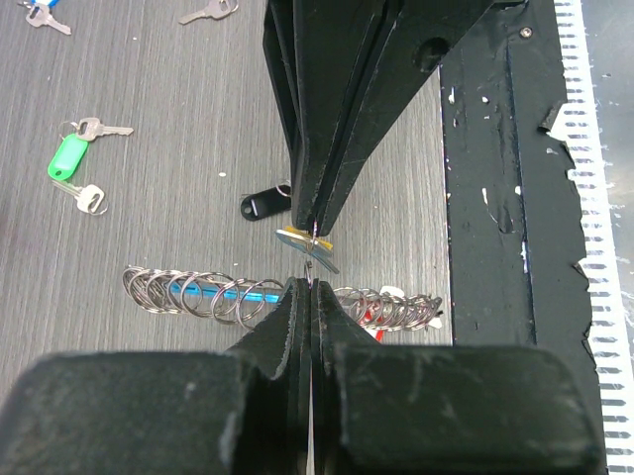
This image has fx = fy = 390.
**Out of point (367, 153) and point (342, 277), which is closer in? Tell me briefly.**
It looks like point (367, 153) is nearer.

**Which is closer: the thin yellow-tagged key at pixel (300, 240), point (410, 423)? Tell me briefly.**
Point (410, 423) is nearer.

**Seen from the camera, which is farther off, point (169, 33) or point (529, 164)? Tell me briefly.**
My answer is point (169, 33).

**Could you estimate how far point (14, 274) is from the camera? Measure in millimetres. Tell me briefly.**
Roughly 331 mm.

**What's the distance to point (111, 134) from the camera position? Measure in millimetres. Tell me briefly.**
354 mm or so.

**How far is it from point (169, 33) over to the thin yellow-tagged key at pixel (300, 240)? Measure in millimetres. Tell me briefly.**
Looks like 324 mm.

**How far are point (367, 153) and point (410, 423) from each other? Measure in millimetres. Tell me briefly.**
It comes to 103 mm.

